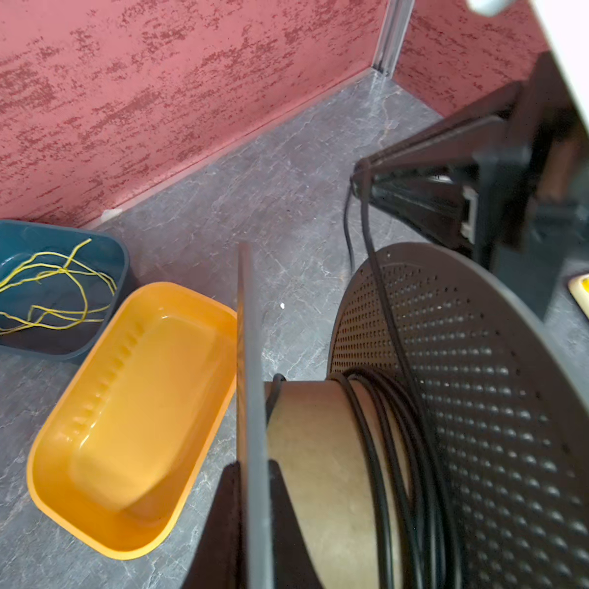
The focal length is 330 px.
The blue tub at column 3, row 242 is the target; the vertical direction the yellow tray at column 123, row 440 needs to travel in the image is up.
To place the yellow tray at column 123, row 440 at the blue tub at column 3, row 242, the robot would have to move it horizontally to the left in the image.
